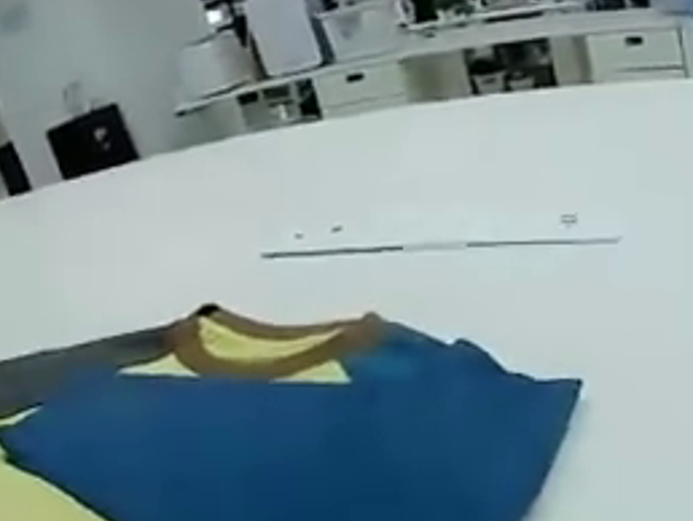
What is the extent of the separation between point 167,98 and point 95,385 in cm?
285.7

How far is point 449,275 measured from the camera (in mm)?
374

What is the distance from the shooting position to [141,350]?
1.182ft

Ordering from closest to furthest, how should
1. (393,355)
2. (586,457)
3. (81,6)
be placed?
(586,457) → (393,355) → (81,6)

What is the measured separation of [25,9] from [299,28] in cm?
154.6

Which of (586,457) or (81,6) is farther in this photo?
(81,6)

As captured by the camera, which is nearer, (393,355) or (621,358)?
(621,358)

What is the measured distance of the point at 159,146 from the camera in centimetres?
281.6

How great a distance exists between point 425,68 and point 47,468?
2652mm

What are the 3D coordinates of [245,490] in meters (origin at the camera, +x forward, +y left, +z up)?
(0.217, 0.038, -0.094)

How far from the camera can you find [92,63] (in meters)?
2.532

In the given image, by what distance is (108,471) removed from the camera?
9.49 inches

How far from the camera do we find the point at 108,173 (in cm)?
120.1

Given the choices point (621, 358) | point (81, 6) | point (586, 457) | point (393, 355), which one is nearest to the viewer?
point (586, 457)

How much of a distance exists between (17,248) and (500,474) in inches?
32.22

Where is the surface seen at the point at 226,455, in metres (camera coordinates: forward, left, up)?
(0.240, 0.051, -0.088)

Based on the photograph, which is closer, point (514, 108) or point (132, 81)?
point (514, 108)

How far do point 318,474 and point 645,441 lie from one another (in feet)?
0.455

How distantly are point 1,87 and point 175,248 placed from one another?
2994 mm

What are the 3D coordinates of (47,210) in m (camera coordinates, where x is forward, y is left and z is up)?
(1.003, 0.582, 0.107)

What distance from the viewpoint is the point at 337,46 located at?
2290 millimetres

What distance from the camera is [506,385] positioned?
0.820 ft

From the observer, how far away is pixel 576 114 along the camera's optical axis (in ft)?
2.336
